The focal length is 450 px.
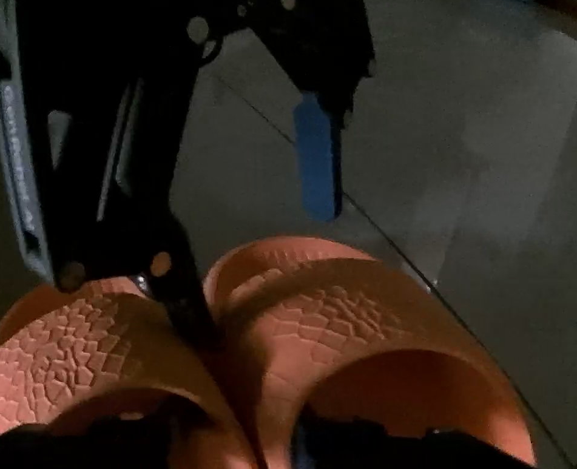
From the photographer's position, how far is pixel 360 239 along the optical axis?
30.5 centimetres

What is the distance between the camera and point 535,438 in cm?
18.8

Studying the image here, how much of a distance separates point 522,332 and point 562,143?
0.34 m

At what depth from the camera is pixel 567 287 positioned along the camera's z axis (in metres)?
0.28

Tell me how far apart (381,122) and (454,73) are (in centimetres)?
25.6

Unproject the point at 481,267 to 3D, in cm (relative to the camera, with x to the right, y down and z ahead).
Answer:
(13.2, 2.0, 28.8)

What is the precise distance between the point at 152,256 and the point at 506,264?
260mm

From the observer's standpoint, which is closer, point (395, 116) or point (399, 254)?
point (399, 254)

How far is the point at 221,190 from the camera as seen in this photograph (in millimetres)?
345

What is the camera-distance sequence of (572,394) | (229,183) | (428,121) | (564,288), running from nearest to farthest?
(572,394), (564,288), (229,183), (428,121)

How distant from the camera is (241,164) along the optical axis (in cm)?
37.6

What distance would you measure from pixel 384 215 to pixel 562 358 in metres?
0.16

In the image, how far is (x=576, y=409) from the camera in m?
0.20

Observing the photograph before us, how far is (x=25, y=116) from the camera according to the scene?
0.261 feet

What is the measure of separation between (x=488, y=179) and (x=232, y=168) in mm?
228

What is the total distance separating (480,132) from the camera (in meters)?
0.46

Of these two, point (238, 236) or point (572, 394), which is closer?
point (572, 394)

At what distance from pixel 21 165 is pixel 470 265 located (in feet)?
0.90

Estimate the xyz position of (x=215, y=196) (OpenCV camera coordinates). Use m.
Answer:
(-0.054, -0.029, 0.336)

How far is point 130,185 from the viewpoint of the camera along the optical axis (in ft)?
0.34

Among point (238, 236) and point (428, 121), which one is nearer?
point (238, 236)

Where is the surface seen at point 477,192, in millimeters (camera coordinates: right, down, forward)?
(161, -39, 363)

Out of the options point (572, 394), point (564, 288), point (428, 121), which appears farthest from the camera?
point (428, 121)
